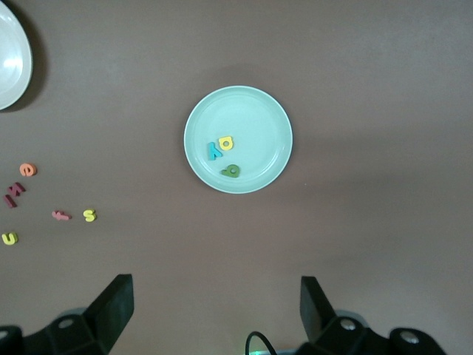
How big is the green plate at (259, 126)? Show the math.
Physical size ≈ 19.9 cm
Edges: (183, 140), (293, 140)
Apparent size = 293 - 183 = 110 px
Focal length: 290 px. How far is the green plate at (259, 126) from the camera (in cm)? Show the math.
Depth = focal length * physical size / apparent size = 290 * 19.9 / 110 = 52.5 cm
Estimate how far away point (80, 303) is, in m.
0.644
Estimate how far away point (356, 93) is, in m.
0.527
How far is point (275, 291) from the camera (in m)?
0.642
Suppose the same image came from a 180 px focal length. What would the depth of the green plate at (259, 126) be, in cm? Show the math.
Depth = focal length * physical size / apparent size = 180 * 19.9 / 110 = 32.6 cm
